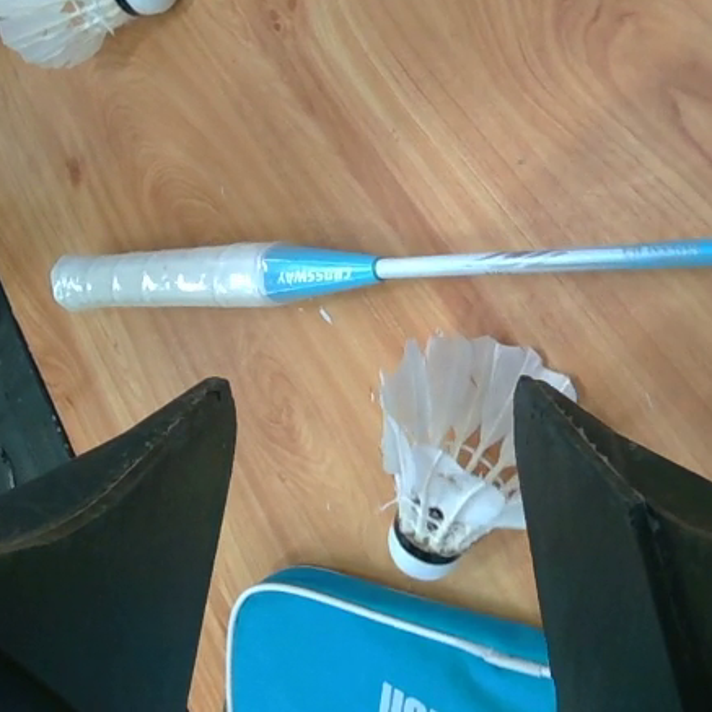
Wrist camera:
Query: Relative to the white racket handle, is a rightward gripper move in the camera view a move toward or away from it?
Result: away from
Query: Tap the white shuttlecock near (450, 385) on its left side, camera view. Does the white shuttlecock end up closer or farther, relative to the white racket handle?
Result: farther
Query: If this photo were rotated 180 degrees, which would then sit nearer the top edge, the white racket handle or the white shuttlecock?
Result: the white shuttlecock
